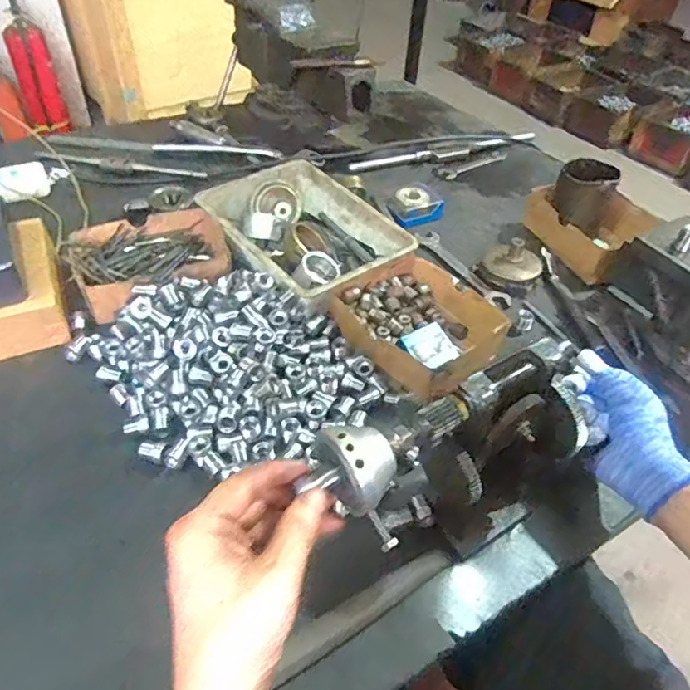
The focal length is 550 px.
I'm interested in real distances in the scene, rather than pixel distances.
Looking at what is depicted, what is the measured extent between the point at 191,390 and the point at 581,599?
0.41 m

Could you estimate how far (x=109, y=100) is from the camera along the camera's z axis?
7.036ft

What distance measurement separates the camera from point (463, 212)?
842 mm

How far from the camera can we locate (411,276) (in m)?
0.67

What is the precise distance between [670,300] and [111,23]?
6.541ft

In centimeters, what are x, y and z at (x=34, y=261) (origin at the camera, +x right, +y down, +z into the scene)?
(-34.7, -9.4, 61.5)

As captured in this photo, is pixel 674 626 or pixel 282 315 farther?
pixel 674 626

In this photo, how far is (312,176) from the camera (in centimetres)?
76.0

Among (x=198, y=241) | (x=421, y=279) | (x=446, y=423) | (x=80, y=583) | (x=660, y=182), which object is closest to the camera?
(x=446, y=423)

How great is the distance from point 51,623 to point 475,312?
1.636 ft

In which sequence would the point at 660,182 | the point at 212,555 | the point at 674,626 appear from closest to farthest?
1. the point at 212,555
2. the point at 674,626
3. the point at 660,182

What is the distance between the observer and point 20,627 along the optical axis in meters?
0.42

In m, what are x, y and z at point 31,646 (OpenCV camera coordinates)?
(-0.235, 0.226, 0.412)

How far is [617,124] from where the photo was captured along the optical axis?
7.822 ft

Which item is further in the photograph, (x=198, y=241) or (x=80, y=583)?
(x=198, y=241)

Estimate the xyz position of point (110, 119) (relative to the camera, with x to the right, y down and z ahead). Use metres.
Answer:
(-0.936, -0.899, 2.203)

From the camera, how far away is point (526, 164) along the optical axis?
96.1 cm

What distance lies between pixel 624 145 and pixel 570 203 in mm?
1939

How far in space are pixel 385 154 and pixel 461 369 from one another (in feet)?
1.82

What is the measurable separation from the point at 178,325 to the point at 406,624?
36.3 centimetres

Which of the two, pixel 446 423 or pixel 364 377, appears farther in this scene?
pixel 364 377

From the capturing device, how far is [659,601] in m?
1.02

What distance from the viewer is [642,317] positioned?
66.4 centimetres
